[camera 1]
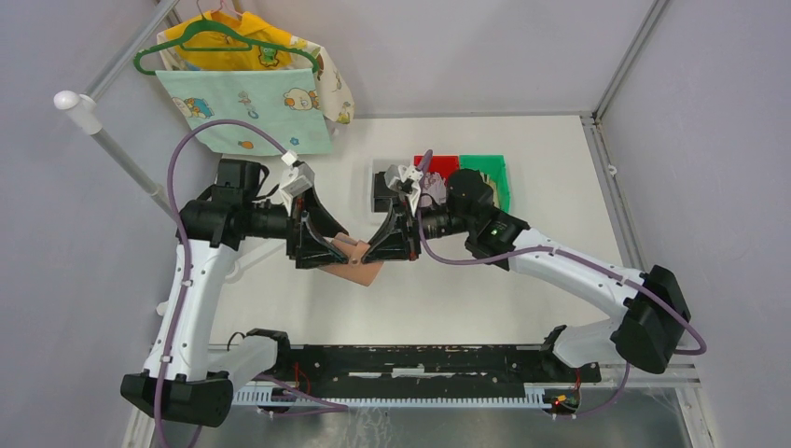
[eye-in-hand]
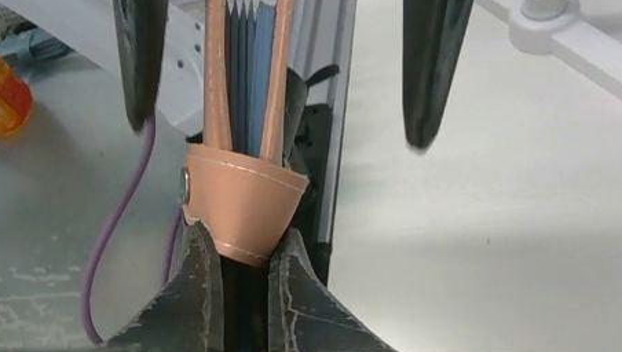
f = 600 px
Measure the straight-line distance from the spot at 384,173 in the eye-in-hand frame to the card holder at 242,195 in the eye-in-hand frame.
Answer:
40.9 cm.
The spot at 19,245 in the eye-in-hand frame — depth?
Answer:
61.3 cm.
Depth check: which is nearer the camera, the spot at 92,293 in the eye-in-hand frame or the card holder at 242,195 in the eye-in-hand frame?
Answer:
The card holder at 242,195 in the eye-in-hand frame.
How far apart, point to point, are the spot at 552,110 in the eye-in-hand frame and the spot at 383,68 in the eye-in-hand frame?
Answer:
16.3 cm.
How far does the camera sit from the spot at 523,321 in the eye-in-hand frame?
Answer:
41.4 cm.
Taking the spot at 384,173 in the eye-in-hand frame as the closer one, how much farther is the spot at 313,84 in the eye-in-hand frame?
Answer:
7.9 cm.
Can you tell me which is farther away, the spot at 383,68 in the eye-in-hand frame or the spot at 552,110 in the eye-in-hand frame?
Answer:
The spot at 383,68 in the eye-in-hand frame.
